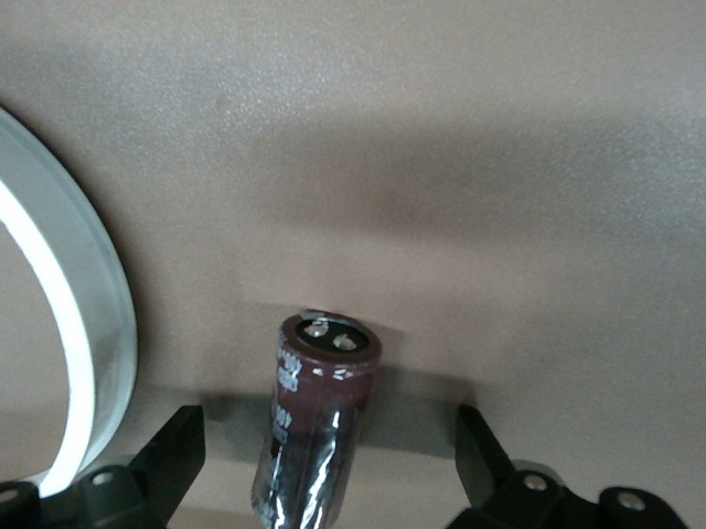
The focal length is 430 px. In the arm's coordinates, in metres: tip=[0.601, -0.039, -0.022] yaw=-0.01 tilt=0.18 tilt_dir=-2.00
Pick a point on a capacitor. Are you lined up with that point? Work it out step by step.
Capacitor: pixel (329, 353)
Spot straight below the gripper: (329, 430)
Gap right in the picture ~ 0.006 m
Gap up in the picture ~ 0.051 m
Picture right, in the arm's axes = (cos(yaw), sin(yaw)) = (cos(-0.01), sin(-0.01)) = (1.000, -0.010)
Picture up, in the arm's axes = (-sin(yaw), cos(yaw)) = (0.010, 1.000)
Move = gap right * picture right + gap up * picture up = 0.006 * (1.000, -0.010) + 0.051 * (0.010, 1.000) = (0.007, 0.051) m
Target = tip + move = (0.601, -0.039) + (0.007, 0.051) = (0.608, 0.012) m
Distance to move = sqrt(0.007**2 + 0.051**2) = 0.051 m
Lined up (within 0.02 m)? 0.051 >= 0.02, so no
